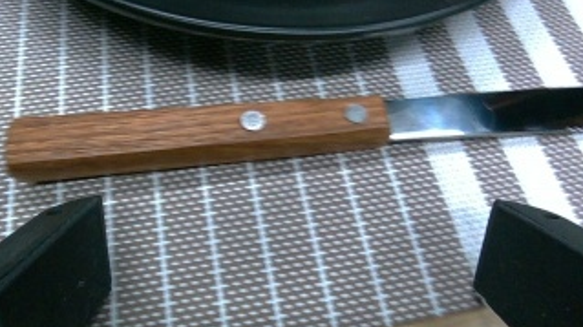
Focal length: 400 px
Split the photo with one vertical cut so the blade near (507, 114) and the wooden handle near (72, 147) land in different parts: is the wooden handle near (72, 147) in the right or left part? left
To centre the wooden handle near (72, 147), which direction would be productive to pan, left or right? left
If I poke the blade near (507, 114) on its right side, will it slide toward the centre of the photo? yes
